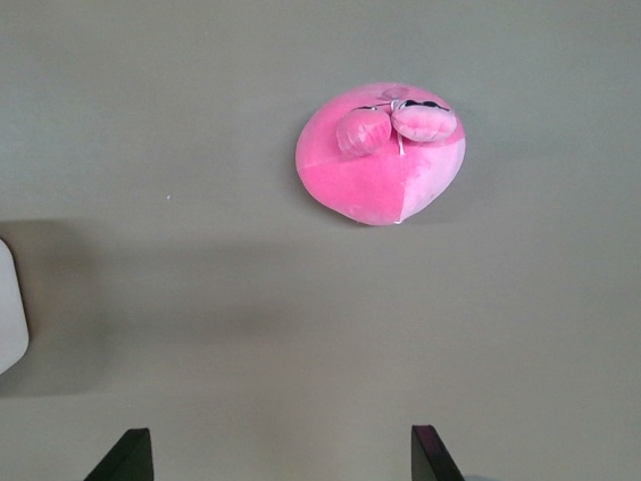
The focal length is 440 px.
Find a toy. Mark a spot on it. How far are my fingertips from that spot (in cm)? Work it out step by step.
Where the fingertips would meet: at (282, 434), depth ≈ 16.4 cm
Toy: at (381, 150), depth ≈ 42.1 cm
Ahead = object depth - fingertip depth = 42.1 - 16.4 = 25.7 cm
Right of the fingertips ≈ 7.7 cm
Down from the fingertips ≈ -17.8 cm
Distance = √(ahead² + right² + down²) = √(25.7² + 7.7² + (-17.8)²) = 32.2 cm
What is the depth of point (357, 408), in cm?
65.2
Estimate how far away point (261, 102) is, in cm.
55.6
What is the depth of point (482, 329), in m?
0.621
